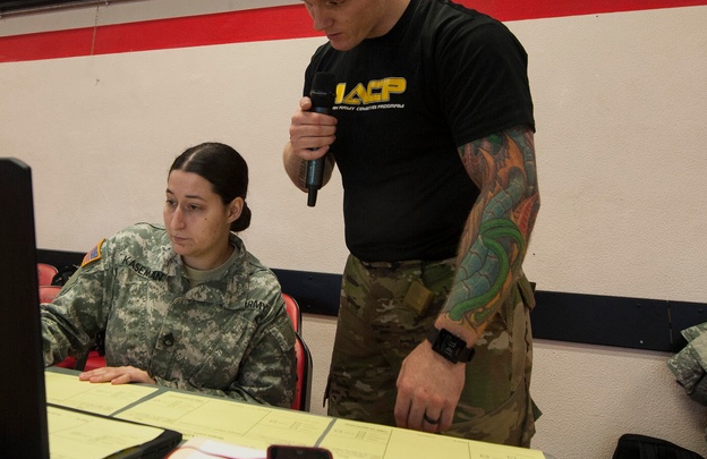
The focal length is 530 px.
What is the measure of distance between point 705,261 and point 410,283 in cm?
162

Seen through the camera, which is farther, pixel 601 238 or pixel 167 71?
pixel 167 71

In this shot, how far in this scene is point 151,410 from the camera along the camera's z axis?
803mm

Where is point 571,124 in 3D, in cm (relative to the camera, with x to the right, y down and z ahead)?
(89, -44, 240)

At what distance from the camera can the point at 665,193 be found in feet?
7.50

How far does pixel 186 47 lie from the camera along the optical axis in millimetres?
2862

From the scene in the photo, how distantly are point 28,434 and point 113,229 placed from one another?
2.65 meters

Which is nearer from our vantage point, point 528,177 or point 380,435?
point 380,435

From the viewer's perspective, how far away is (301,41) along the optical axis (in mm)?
2690

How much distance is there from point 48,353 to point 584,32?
2387mm

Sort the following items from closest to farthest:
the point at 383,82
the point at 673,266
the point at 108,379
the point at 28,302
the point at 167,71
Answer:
the point at 28,302, the point at 108,379, the point at 383,82, the point at 673,266, the point at 167,71

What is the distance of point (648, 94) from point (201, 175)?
6.25 ft

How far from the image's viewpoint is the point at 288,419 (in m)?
0.85

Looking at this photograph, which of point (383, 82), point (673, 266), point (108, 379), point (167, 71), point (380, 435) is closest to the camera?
point (380, 435)

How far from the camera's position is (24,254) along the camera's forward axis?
1.30 ft

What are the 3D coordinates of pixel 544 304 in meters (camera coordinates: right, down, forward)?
(0.75, 0.30, 2.29)

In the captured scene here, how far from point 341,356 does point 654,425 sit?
5.06 feet

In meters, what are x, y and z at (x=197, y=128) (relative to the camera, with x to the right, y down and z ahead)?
(-0.85, -0.55, 2.79)

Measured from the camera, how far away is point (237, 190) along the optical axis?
4.69 ft

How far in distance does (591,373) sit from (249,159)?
177cm

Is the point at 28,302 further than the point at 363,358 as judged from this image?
No

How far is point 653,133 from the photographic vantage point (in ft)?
7.63

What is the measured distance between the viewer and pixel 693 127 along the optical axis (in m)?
2.31
